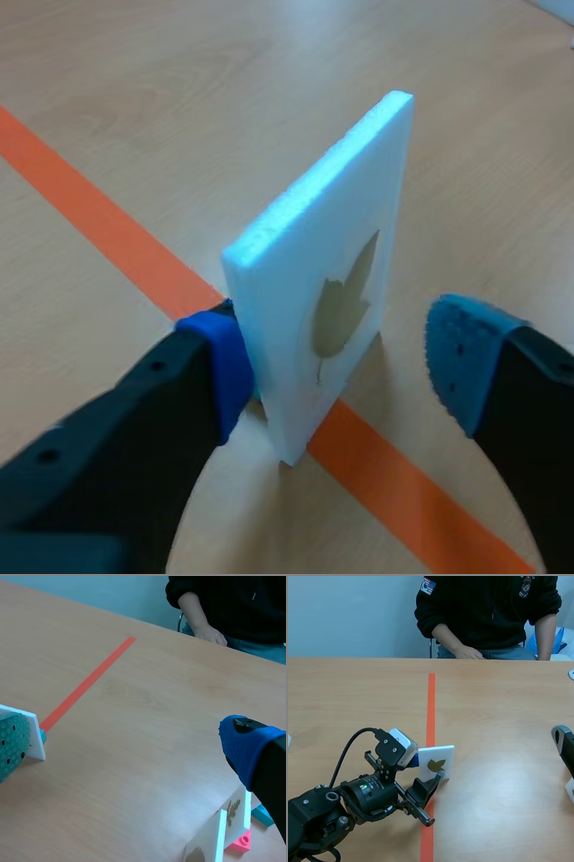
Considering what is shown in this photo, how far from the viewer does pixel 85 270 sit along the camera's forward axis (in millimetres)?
186

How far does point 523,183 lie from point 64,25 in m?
0.285

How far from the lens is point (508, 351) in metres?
0.101

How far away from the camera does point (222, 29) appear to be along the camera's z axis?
0.292 metres

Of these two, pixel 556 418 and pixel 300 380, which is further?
pixel 300 380

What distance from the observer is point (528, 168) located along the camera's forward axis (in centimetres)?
21.2

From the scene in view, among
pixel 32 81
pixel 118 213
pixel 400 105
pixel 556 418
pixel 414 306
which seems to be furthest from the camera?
pixel 32 81

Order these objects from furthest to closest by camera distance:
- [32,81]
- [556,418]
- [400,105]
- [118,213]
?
[32,81] → [118,213] → [400,105] → [556,418]

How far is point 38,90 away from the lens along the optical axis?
258mm

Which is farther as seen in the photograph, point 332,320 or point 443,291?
point 443,291

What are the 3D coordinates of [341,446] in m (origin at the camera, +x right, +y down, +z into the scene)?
(0.017, 0.049, 0.143)

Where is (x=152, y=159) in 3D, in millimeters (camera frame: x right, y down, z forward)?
(-62, -59, 223)

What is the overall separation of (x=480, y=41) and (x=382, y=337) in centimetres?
21.8

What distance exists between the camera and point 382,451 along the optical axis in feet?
0.462

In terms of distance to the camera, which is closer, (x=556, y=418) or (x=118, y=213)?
(x=556, y=418)

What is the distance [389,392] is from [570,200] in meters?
0.126

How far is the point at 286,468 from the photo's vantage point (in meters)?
0.139

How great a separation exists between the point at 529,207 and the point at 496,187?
0.017 metres

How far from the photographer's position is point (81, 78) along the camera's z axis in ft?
0.868

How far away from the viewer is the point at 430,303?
171 millimetres

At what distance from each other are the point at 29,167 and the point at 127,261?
81 millimetres

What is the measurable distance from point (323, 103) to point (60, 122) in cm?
13.3

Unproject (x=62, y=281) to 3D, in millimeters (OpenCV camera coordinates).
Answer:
(-85, -2, 183)
